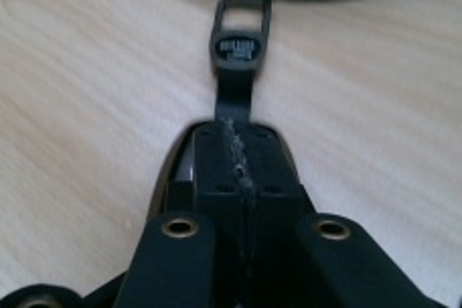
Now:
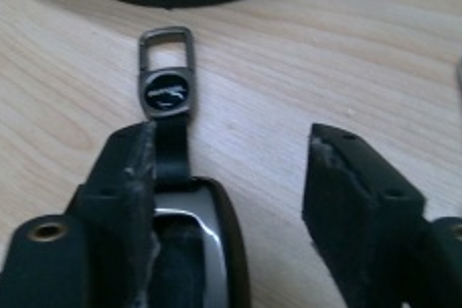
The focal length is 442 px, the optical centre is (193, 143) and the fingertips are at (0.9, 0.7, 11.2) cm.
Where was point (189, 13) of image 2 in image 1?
[293, 6]
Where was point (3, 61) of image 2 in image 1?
[97, 31]
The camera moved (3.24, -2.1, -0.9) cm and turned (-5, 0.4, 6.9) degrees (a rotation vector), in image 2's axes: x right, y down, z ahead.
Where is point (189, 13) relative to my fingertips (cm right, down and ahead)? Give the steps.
Same point in image 1: (293, 6)
Lens distortion: small
Corrected for the turn = (293, 6) rotated by (5, -0.4, -6.9) degrees = (273, -49)
Disparity in x = 273 − 189 = 84 px
Pixels from centre = 273 − 193 = 80 px
Depth = (focal length × move right − pixels from centre × move ahead) / disparity = (442 × 3.24 − 80 × (-0.9)) / 84 = (1432.08 − (-72)) / 84 = 1504.08 / 84 = 17.9 cm
Right of the camera = (x − centre x) × depth / focal length = (189 − 193) × 17.9 / 442 = -0.2 cm
Down from the camera = (y − centre y) × depth / focal length = (13 − 143) × 17.9 / 442 = -5.3 cm
Offset = (right, down, depth) − fingertips = (-0.2, -5.3, 17.9) − (0.9, 0.7, 11.2) = (-1.1, -6.0, 6.7) cm
Would closing now pinch that exact spot? no
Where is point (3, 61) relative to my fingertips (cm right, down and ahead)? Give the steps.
Same point in image 1: (97, 31)
Lens distortion: small
Corrected for the turn = (97, 31) rotated by (5, -0.4, -6.9) degrees = (76, 2)
Disparity in x = 76 − 3 = 73 px
Pixels from centre = 76 − 193 = -117 px
Depth = (focal length × move right − pixels from centre × move ahead) / disparity = (442 × 3.24 − (-117) × (-0.9)) / 73 = (1432.08 − 105.3) / 73 = 1326.78 / 73 = 18.2 cm
Right of the camera = (x − centre x) × depth / focal length = (3 − 193) × 18.2 / 442 = -7.8 cm
Down from the camera = (y − centre y) × depth / focal length = (61 − 143) × 18.2 / 442 = -3.4 cm
Offset = (right, down, depth) − fingertips = (-7.8, -3.4, 18.2) − (0.9, 0.7, 11.2) = (-8.7, -4.1, 7.0) cm
Would closing now pinch that exact spot? no
